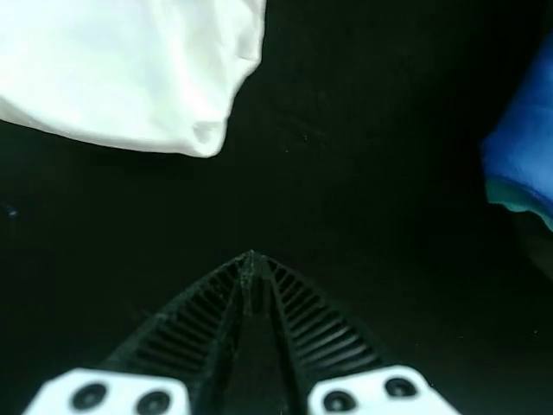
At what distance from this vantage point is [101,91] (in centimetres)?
19.4

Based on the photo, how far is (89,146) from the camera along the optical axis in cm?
21.2

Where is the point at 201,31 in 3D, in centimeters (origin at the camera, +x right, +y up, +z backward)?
(-3.6, 8.7, -20.3)

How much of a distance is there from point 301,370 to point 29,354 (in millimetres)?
194

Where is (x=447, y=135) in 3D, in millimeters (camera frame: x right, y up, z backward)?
(104, 39, -234)

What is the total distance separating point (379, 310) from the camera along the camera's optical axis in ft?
0.767

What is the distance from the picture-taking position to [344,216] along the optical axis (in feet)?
0.750

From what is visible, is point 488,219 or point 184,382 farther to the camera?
point 488,219

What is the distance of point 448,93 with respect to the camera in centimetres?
23.3

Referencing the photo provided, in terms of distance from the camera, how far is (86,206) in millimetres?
213

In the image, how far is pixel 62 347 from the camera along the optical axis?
214mm

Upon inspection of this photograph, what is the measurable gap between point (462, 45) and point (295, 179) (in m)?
0.128

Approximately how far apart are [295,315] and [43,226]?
169 mm

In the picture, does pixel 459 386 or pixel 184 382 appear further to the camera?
pixel 459 386

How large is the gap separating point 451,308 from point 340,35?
174 mm

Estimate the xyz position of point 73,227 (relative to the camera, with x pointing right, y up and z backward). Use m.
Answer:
(-0.107, -0.014, -0.213)

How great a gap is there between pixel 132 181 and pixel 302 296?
14.1 cm

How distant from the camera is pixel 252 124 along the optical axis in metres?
0.220

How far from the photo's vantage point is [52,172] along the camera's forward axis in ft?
0.690

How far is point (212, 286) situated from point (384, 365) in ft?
0.166

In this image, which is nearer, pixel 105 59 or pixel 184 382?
pixel 184 382
